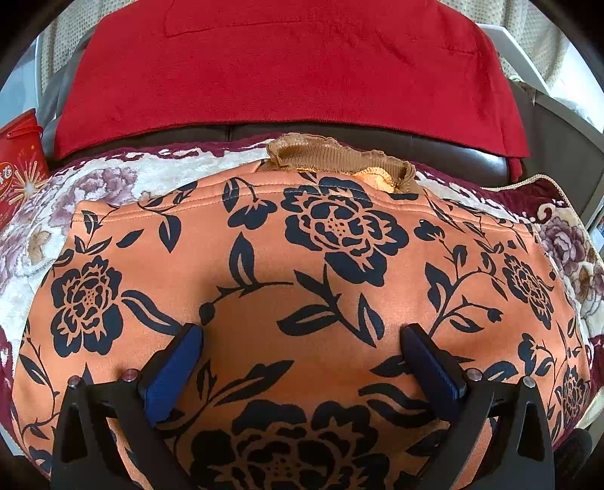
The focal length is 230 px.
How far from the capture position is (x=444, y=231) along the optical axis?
0.478 ft

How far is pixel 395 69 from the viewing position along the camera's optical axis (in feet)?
0.935

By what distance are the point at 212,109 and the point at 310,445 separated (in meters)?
0.426

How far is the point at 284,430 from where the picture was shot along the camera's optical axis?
71mm

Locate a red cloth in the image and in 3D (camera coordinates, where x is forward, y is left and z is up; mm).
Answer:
(287, 67), at (290, 24, 315)

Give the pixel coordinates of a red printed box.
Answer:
(19,165)

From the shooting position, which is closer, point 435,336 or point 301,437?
point 301,437

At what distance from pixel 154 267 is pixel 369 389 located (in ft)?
0.416

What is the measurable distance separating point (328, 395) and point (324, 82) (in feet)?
1.335

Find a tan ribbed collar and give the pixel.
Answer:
[336,158]

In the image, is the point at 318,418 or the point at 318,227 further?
the point at 318,227

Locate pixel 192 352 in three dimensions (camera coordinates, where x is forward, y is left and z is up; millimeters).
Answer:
(84, 46, -40)

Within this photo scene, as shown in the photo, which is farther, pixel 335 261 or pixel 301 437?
pixel 335 261

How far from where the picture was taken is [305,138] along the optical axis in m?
0.177

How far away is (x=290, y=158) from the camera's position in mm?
174

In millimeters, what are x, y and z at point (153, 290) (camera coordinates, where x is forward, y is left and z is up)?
(104, 79, -18)

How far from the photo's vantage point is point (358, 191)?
6.05 inches

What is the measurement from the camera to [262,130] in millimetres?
337

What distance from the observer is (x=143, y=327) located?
3.63 inches

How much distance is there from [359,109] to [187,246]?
347mm
